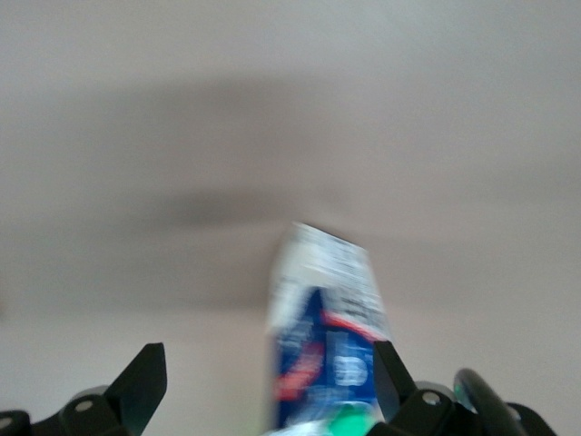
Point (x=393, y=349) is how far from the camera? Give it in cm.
13.9 cm
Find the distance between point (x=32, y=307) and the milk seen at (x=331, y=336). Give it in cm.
40.8 cm
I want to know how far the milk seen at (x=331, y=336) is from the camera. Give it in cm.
25.3 cm
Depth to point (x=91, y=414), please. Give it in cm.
9.9 cm
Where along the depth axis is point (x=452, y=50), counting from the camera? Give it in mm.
313 mm
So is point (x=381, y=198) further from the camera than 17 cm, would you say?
yes
